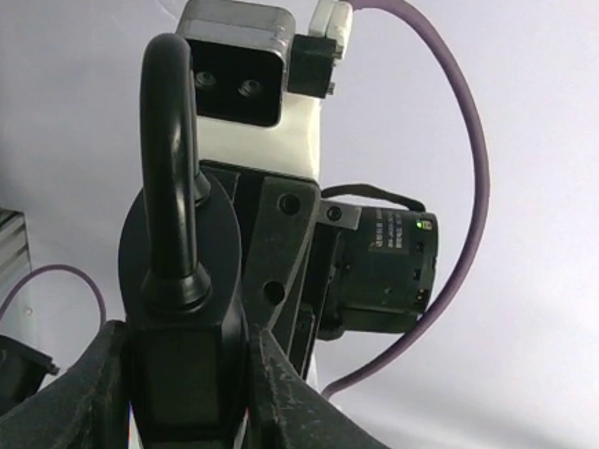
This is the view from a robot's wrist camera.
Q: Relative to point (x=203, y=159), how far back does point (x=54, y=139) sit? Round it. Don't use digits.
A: Forty-five centimetres
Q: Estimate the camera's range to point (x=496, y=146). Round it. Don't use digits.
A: Sixty-seven centimetres
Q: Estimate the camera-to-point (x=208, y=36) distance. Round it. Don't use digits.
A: Twenty-one centimetres
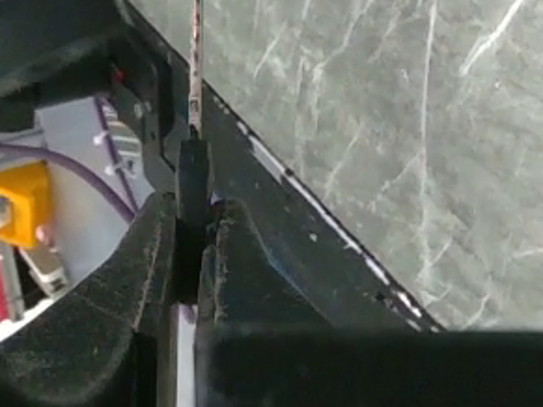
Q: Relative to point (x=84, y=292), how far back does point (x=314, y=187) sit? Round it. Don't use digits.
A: Twenty-eight centimetres
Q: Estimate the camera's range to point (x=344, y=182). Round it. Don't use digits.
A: Thirty-five centimetres
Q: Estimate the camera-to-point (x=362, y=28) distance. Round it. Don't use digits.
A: Thirty centimetres
